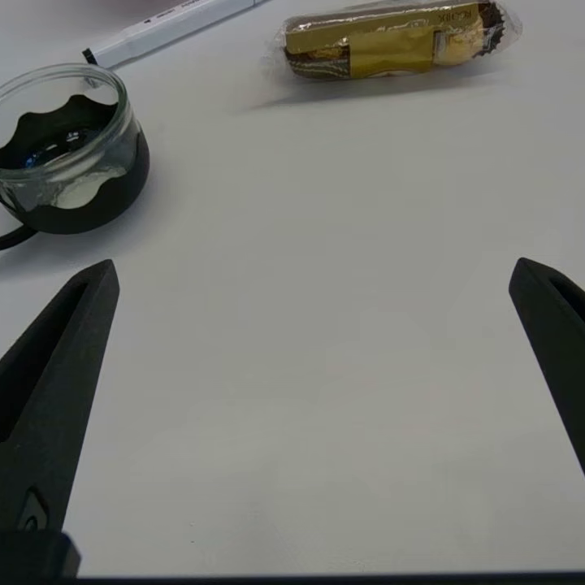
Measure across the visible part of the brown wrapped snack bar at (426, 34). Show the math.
Real size ~ 11.6 cm
Edges: (282, 49), (505, 26)
Size in pixels = sqrt((505 - 282)**2 + (49 - 26)**2) = 224 px
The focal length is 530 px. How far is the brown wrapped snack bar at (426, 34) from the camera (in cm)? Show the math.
Depth = focal length * real size / size in pixels = 530 * 11.6 / 224 = 27.4 cm
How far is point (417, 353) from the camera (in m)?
0.21
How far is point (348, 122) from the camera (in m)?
0.28
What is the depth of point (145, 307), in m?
0.23
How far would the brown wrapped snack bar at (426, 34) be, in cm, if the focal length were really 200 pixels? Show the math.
Depth = focal length * real size / size in pixels = 200 * 11.6 / 224 = 10.4 cm
